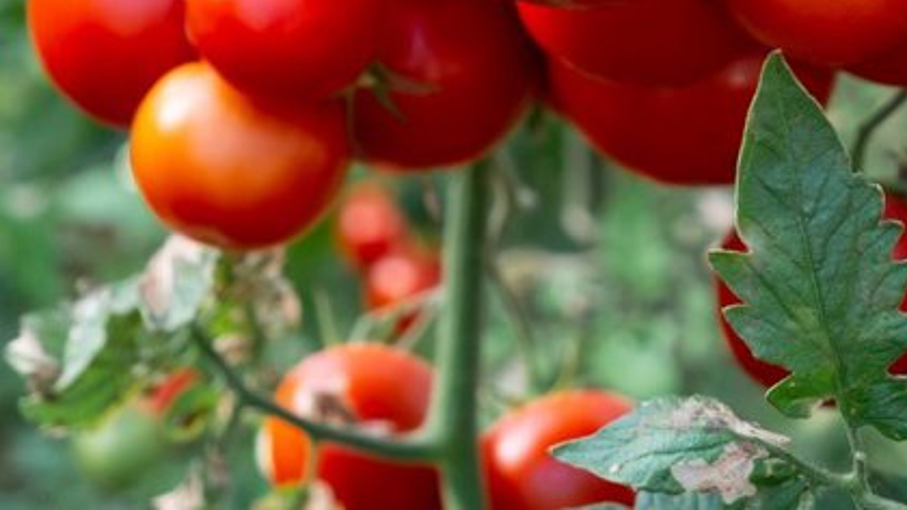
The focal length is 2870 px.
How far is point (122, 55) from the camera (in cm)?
73.6
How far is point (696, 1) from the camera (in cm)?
66.2
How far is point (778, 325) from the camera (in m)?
0.61
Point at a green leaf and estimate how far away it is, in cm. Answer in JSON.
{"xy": [819, 269], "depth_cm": 60.6}
